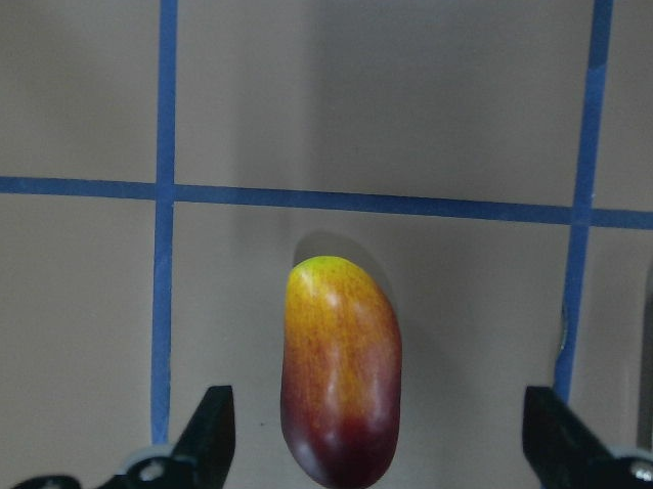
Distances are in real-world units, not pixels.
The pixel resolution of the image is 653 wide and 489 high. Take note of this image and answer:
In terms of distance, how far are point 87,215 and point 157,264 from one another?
50 mm

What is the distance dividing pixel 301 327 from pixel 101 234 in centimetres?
14.0

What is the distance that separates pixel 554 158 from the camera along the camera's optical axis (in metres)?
0.270

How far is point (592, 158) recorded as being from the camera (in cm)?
26.7

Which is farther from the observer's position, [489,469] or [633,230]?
[489,469]

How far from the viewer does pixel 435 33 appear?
263 millimetres

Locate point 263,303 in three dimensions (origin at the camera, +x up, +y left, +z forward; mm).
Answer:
(-36, 39, 294)

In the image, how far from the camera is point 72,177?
28.6 cm

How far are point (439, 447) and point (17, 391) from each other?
0.886 feet

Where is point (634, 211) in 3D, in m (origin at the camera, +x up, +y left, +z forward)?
(0.019, -0.176, 0.271)

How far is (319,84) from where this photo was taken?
10.72 inches

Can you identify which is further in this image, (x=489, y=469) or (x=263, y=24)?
(x=489, y=469)

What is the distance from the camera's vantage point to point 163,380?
0.995ft

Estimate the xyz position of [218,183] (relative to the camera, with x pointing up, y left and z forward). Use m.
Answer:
(0.036, 0.064, 0.286)

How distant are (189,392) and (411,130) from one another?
0.211 metres

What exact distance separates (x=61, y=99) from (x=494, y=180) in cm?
25.5

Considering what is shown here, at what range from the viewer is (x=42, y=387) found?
30.6 cm

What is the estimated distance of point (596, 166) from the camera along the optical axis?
0.269m

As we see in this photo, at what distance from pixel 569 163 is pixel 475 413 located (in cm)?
16.0

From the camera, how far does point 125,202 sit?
0.945 ft

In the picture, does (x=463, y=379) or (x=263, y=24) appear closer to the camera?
(x=263, y=24)
